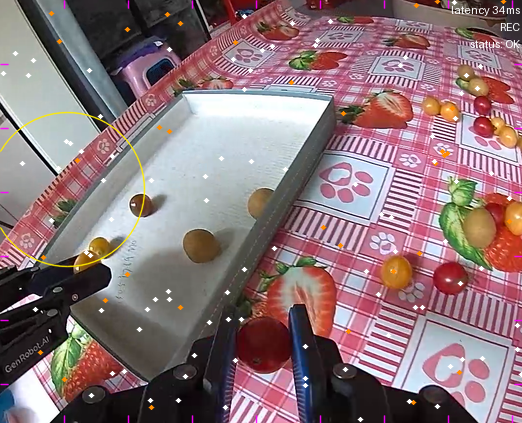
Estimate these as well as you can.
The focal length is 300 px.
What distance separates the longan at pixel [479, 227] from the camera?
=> 6.5 inches
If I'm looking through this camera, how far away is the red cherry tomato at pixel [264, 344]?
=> 4.0 inches
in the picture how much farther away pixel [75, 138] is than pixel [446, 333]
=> 38.7 inches
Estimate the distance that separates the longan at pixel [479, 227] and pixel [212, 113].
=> 12.8 inches
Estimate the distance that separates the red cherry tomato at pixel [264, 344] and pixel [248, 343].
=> 0.2 inches
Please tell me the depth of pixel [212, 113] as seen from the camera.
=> 14.7 inches
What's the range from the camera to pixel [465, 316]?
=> 5.9 inches
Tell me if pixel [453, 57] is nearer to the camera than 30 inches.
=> yes
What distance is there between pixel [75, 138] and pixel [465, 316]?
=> 56.0 inches
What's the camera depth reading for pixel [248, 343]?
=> 4.0 inches
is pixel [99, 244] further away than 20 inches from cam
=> no
